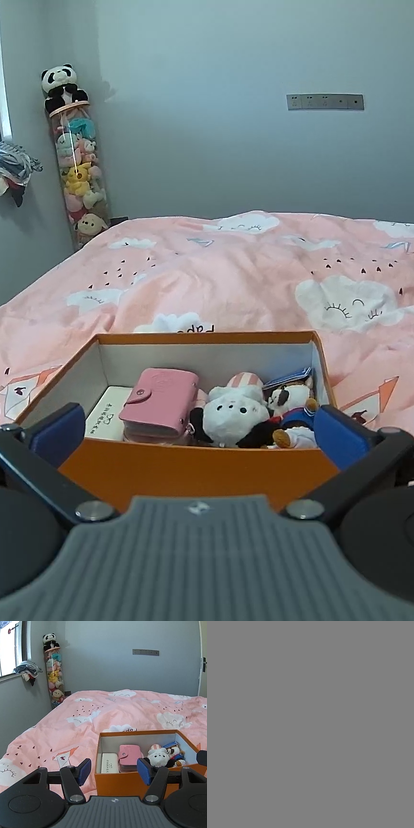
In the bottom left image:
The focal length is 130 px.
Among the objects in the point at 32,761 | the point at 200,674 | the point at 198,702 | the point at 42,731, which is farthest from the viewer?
the point at 200,674

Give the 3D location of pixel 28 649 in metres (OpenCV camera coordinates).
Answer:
(-1.160, -1.145, 1.457)

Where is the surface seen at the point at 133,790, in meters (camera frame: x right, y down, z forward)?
(0.068, 0.152, 0.263)

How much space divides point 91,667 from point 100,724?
1.672 meters

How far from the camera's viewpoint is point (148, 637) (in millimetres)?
1596

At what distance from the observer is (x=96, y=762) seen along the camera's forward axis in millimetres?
300

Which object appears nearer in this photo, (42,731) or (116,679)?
(42,731)

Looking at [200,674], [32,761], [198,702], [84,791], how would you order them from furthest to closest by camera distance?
[200,674] > [198,702] > [32,761] > [84,791]

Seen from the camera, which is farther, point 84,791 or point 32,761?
point 32,761

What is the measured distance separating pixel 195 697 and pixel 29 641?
2.318m

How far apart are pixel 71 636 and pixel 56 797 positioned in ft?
7.785

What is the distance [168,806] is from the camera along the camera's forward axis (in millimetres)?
47

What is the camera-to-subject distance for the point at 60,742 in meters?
0.550

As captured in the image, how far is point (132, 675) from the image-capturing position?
1919 millimetres

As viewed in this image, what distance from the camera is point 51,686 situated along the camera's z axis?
201.3cm

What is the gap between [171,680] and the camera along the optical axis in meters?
1.808

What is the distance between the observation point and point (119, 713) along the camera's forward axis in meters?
0.634

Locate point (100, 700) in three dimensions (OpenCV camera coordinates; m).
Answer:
(-0.023, -0.202, 1.050)

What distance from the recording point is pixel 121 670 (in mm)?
1926

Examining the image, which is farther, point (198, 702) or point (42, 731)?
point (198, 702)

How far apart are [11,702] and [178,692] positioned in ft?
8.143

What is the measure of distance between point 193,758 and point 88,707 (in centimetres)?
78.2

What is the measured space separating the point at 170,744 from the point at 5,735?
161.0 centimetres
